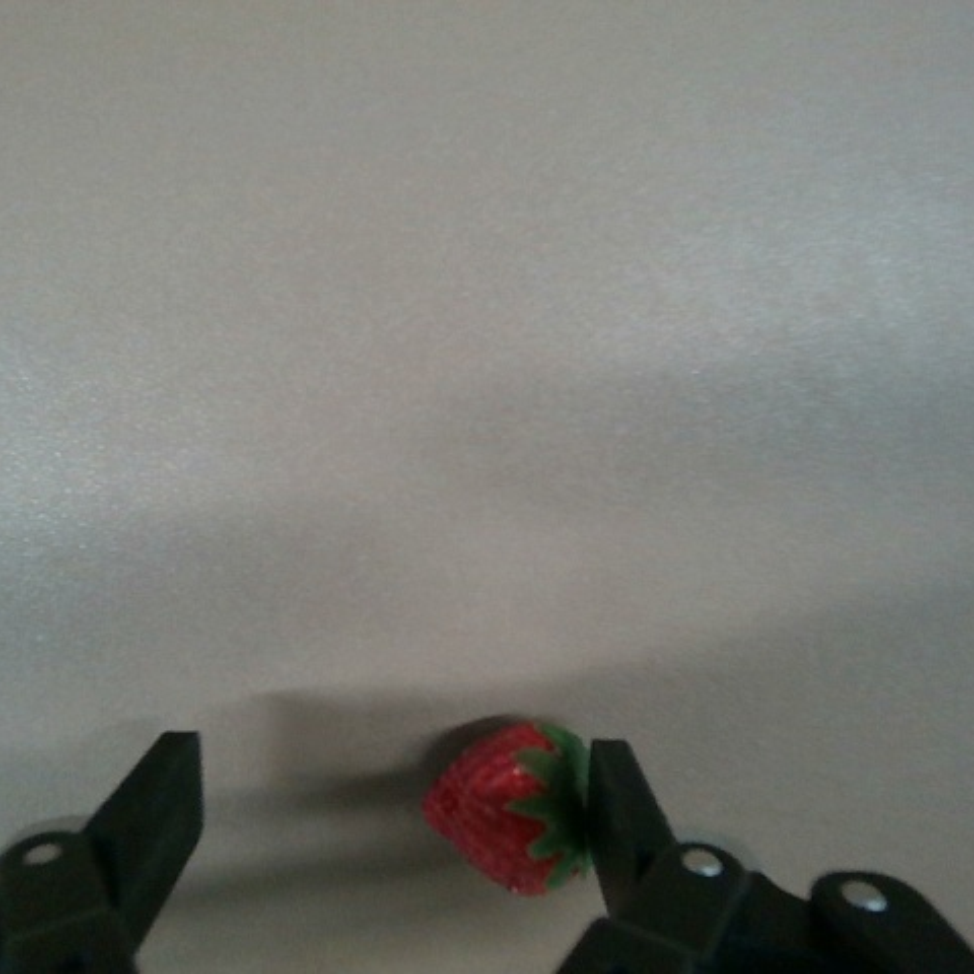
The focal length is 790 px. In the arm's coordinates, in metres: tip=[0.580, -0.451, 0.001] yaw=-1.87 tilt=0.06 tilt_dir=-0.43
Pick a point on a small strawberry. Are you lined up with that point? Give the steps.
Small strawberry: pixel (506, 802)
Going straight down, the gripper lands at: (394, 786)
Error right in the image ≈ 0.023 m
Error up in the image ≈ 0.004 m
Image right, in the arm's axes = (cos(yaw), sin(yaw)) = (cos(-1.87), sin(-1.87)) = (-0.295, -0.956)
Image up, in the arm's axes = (-sin(yaw), cos(yaw)) = (0.956, -0.295)
Move = error right × image right + error up × image up = 0.023 × (-0.295, -0.956) + 0.004 × (0.956, -0.295) = (-0.003, -0.023) m
New position = tip + move = (0.580, -0.451) + (-0.003, -0.023) = (0.577, -0.474) m
Distance to move = √((-0.003)² + (-0.023)²) = 0.023 m
Lined up (within 0.02 m)? 0.023 ≥ 0.02, so no
